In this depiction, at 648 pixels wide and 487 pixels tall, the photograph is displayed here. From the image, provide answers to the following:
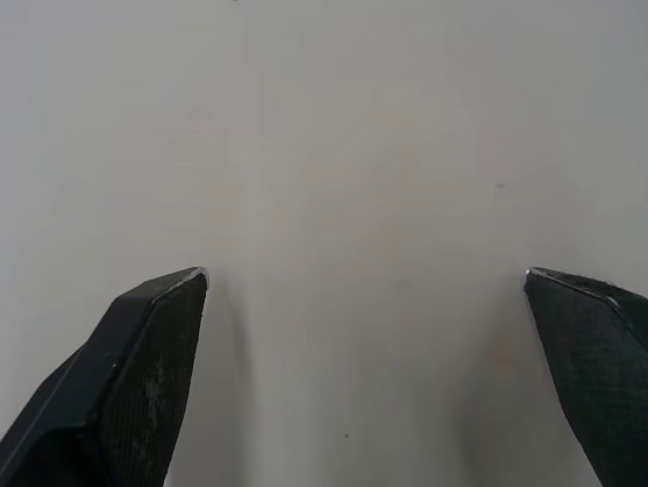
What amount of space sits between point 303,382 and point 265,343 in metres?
0.01

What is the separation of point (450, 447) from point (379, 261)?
4.2 centimetres

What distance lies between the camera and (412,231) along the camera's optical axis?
4.38 inches

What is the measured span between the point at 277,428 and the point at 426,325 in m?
0.04

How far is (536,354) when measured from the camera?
0.10 meters

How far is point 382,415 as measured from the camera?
0.319ft

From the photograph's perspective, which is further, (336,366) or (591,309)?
(336,366)

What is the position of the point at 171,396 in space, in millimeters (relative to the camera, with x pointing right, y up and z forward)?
(-26, -26, 78)

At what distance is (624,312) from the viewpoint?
0.07m

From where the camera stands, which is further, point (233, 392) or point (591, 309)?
point (233, 392)

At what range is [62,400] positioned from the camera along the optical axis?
58mm

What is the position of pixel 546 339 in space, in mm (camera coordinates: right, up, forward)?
(46, -20, 95)

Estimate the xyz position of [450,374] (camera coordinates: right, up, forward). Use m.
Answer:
(0.027, -0.028, 0.099)

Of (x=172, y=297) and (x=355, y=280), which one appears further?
(x=355, y=280)

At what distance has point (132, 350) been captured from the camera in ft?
0.21

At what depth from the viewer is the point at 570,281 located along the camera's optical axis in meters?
0.09

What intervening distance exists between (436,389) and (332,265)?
0.04m

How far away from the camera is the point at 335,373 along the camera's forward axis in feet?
0.33

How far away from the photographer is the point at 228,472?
9.6 centimetres

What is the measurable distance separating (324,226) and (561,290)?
55 millimetres
